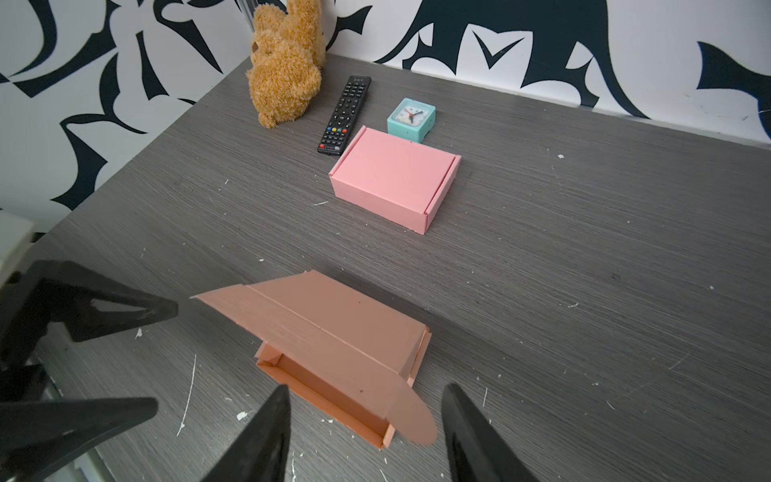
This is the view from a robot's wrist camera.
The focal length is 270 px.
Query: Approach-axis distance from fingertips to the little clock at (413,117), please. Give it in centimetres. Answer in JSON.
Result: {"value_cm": 41.1}
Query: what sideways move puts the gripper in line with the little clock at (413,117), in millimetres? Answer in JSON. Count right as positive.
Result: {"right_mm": 79}
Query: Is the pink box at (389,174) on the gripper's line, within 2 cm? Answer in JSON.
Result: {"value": false}
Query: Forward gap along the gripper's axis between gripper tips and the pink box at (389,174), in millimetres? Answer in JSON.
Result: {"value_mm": 304}
